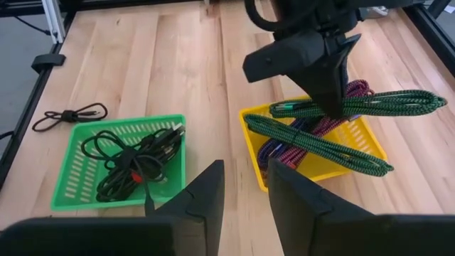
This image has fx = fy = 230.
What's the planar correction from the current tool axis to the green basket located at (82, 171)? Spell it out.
Left twenty centimetres, down ten centimetres
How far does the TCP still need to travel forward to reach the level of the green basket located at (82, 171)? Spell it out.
Seventeen centimetres
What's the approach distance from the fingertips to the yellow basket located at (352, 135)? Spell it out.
Nineteen centimetres
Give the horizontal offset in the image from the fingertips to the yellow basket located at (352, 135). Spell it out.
Right sixteen centimetres
